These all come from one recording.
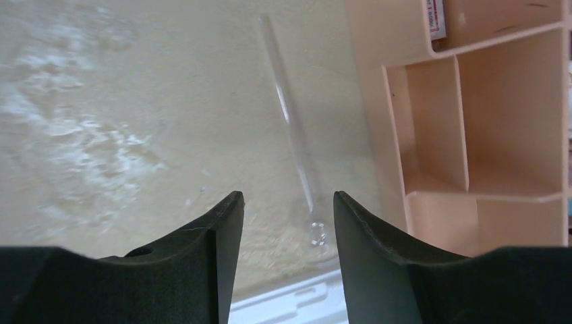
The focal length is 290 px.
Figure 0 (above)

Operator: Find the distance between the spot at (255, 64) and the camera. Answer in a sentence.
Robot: I'd say 7.7 inches.
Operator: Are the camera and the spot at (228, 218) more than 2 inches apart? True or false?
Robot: True
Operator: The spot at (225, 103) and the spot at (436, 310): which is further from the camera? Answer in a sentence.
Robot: I think the spot at (225, 103).
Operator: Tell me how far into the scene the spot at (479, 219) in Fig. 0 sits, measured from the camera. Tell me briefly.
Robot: Maybe 8.3 inches.
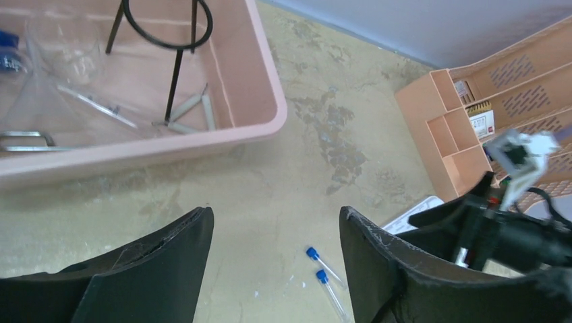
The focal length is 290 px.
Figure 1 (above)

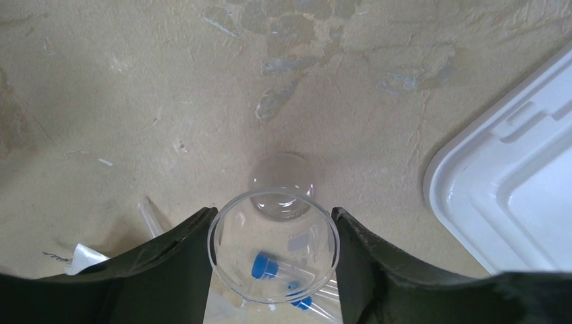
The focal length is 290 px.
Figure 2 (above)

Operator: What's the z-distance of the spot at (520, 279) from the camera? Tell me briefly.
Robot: 1.3 inches or so.
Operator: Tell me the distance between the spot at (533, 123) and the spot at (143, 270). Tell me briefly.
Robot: Straight line: 7.9 inches.
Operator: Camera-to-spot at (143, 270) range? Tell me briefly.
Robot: 2.8 inches from the camera.
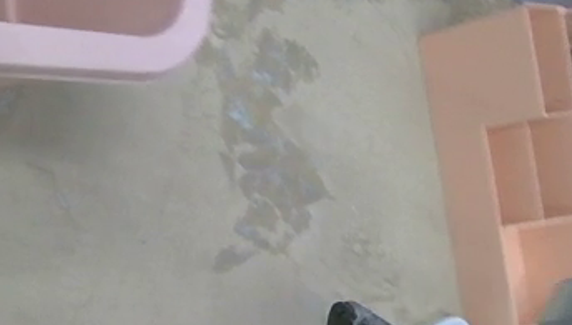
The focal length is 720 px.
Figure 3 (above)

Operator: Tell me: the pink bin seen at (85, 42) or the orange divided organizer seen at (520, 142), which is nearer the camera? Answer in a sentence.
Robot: That would be the pink bin.
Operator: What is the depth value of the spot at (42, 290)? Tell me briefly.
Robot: Roughly 12.9 inches from the viewpoint.
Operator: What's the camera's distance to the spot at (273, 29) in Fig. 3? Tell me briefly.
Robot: Close to 18.9 inches.
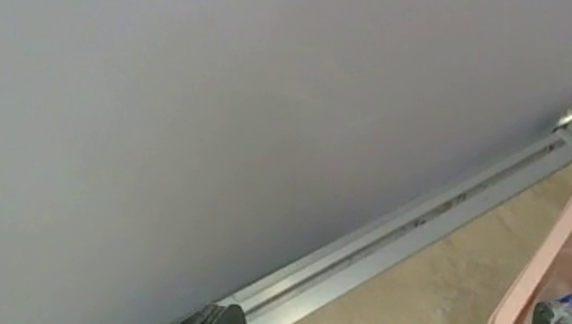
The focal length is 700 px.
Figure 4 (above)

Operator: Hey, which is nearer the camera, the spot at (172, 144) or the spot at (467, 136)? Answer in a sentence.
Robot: I'd say the spot at (172, 144).
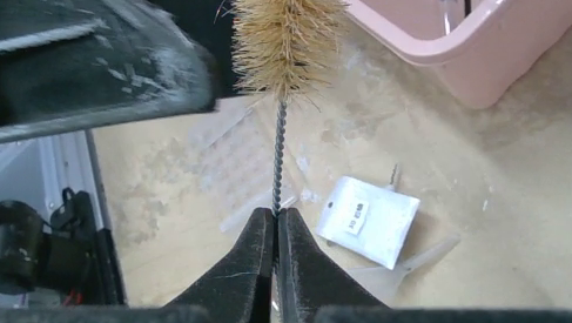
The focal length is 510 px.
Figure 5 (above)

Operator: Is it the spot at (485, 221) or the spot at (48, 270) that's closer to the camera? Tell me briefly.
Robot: Looks like the spot at (485, 221).
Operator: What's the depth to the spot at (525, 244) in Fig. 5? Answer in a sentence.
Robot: I'd estimate 15.0 inches.
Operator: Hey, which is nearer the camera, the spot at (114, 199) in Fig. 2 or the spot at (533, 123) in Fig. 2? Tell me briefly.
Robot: the spot at (533, 123) in Fig. 2
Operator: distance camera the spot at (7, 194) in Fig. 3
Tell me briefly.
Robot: Roughly 12.7 inches.
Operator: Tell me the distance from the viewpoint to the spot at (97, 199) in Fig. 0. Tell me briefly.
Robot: Somewhere near 8.0 inches.
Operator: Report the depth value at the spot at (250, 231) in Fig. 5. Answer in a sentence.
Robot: The camera is 4.7 inches from the spot at (250, 231) in Fig. 5.
